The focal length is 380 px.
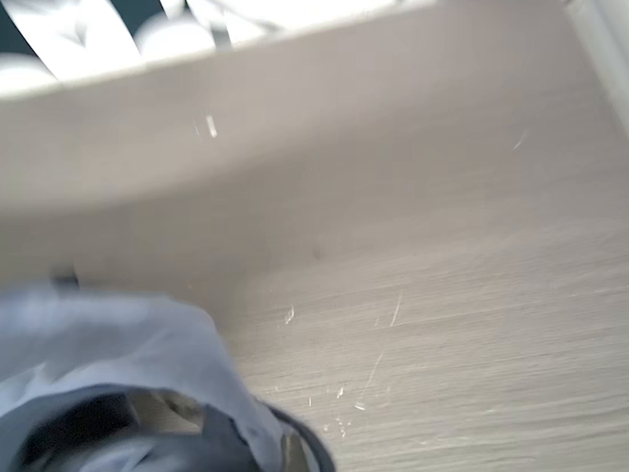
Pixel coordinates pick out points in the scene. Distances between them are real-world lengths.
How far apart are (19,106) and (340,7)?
416 mm

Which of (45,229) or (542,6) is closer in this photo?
(45,229)

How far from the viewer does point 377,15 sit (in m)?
0.455

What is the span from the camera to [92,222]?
39.2 cm

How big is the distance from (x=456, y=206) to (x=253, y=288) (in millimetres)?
202

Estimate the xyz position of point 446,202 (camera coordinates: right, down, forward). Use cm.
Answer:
(12.1, -2.9, 37.2)

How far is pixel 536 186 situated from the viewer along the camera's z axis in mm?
372

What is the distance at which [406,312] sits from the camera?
0.340 meters

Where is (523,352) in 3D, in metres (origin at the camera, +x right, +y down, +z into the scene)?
(0.165, 0.087, 0.325)

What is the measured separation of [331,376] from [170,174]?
0.255m

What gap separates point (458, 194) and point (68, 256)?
0.394m

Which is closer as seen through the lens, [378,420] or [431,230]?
[378,420]

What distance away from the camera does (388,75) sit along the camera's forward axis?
1.395ft

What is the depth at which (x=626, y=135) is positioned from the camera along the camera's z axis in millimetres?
383

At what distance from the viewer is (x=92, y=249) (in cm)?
38.1

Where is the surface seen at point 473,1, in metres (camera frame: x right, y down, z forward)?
(0.177, -0.247, 0.449)

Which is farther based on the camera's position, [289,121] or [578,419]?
[289,121]

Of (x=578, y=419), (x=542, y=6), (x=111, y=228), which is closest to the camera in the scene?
(x=578, y=419)

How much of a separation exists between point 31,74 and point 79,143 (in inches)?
5.59

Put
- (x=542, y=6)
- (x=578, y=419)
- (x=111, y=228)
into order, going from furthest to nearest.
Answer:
(x=542, y=6) → (x=111, y=228) → (x=578, y=419)

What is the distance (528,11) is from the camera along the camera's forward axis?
439mm

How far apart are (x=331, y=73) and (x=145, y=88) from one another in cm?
22.2

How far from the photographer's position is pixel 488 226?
0.362m
